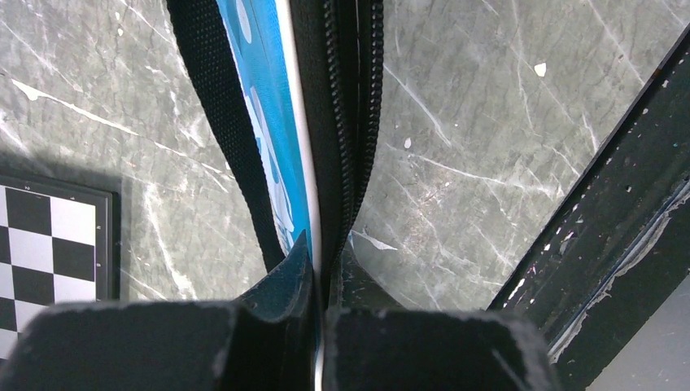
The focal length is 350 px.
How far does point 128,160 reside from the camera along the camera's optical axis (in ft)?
0.94

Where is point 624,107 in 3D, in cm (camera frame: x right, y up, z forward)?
(20.6, 6.6, 25.5)

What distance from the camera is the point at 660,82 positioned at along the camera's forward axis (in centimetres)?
24.9

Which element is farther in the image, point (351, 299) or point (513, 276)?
point (513, 276)

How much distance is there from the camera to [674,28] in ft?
0.78

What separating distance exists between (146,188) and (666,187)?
1.368 feet

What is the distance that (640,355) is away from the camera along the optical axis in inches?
12.46

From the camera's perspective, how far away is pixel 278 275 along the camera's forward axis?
0.10m

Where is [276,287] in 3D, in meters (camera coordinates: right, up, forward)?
(-0.017, -0.022, 0.088)

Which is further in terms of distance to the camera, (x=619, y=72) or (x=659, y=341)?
(x=659, y=341)

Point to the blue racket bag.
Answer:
(262, 122)

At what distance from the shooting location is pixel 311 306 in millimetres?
76

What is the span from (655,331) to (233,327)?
0.41 metres

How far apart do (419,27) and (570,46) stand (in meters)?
0.11

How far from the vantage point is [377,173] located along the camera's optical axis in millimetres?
279

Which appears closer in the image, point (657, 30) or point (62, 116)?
point (657, 30)

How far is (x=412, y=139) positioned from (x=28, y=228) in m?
0.32

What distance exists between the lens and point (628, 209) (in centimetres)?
27.8
